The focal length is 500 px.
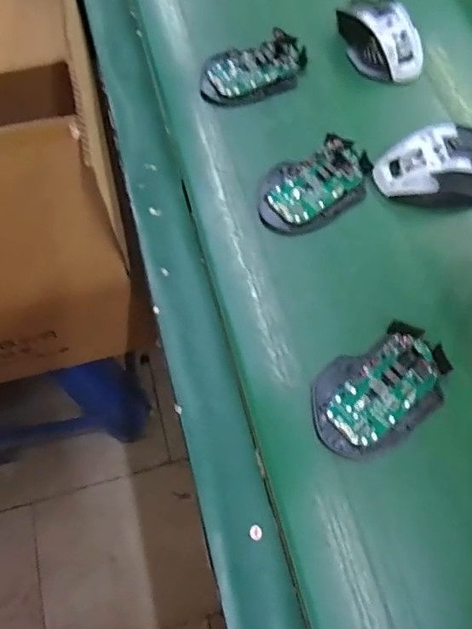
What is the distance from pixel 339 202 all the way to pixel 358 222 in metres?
0.03

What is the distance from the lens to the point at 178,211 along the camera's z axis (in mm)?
461

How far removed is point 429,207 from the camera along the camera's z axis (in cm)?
46.7

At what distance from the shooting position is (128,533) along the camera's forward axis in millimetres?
1030

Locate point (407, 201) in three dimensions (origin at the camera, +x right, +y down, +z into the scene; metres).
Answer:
(0.160, -0.105, 0.468)

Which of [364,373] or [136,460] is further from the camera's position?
[136,460]

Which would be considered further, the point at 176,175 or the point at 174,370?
the point at 176,175

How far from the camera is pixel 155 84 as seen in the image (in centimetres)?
52.6

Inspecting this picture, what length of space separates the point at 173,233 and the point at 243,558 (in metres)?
0.27

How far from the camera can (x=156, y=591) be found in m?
1.00

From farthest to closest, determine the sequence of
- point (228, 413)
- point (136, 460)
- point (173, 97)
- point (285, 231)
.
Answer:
point (136, 460) → point (173, 97) → point (285, 231) → point (228, 413)

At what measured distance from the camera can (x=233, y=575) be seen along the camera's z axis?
34.1cm

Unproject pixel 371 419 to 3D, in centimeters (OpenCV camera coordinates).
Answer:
(10.1, 7.9, 37.6)

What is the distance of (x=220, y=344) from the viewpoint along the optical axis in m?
0.41

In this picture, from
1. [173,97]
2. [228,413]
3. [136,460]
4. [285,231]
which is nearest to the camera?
[228,413]

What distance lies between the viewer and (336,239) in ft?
1.50

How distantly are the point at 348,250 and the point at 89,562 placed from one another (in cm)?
87.9

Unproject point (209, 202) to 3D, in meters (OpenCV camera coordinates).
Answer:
(-0.025, -0.104, 0.465)

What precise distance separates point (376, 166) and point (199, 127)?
17.7 centimetres

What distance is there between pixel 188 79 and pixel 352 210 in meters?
0.23

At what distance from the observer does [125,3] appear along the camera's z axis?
56.9cm

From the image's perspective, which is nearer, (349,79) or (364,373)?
(364,373)

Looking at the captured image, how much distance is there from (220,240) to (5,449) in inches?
31.47
